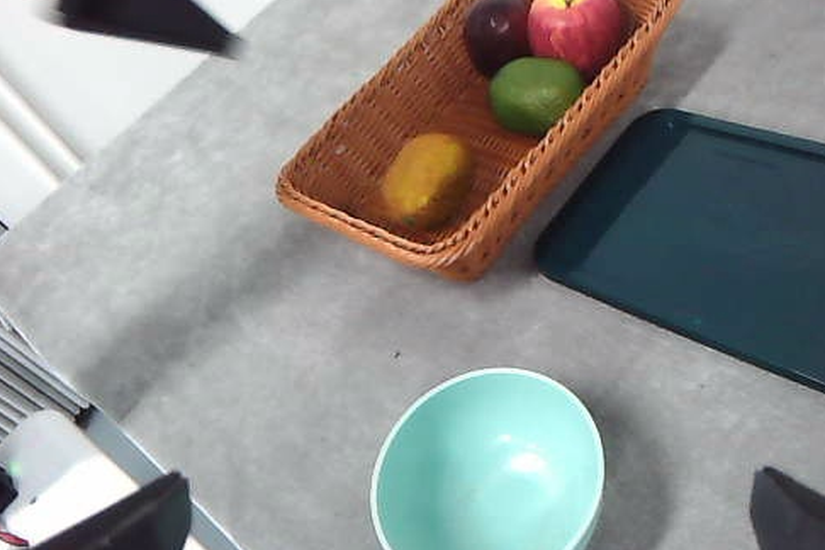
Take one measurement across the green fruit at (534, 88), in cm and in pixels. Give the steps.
Actual size ≈ 6.1 cm
Edge pixels: (500, 123), (563, 61)
Size in the image = √((563 − 500)² + (123 − 61)²) = 88 px
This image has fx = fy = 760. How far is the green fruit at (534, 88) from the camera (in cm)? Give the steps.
Depth = focal length × actual size / size in the image = 760 × 6.1 / 88 = 52.7 cm
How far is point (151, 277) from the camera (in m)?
0.647
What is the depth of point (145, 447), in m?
0.536
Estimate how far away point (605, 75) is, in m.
0.515
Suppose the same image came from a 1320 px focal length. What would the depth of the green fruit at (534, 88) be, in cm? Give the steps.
Depth = focal length × actual size / size in the image = 1320 × 6.1 / 88 = 91.5 cm
